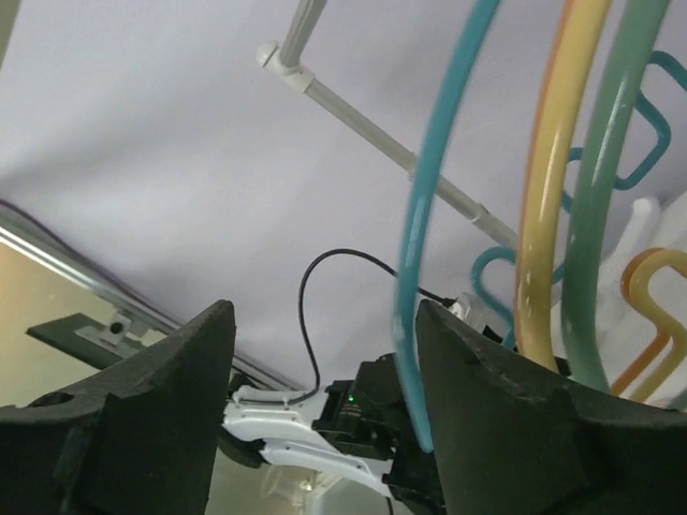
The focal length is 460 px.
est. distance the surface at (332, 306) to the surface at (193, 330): 77.7 centimeters.
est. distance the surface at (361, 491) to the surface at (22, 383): 107.2 centimeters.
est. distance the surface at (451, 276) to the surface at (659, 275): 31.6 centimeters.
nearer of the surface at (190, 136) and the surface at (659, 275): The surface at (659, 275).
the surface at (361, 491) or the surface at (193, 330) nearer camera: The surface at (193, 330).
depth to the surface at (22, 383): 132.9 centimeters.
